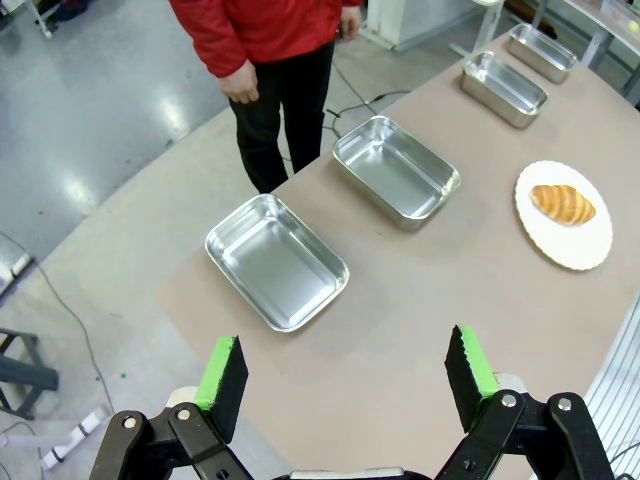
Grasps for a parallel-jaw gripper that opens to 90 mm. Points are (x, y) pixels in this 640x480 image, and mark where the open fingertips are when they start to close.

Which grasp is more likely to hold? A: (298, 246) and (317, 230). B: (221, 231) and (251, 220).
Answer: A

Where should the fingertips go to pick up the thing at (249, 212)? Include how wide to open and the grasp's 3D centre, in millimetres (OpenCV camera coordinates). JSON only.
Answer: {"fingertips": [[290, 242], [311, 219]], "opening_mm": 46, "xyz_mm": [-27, -21, 522]}

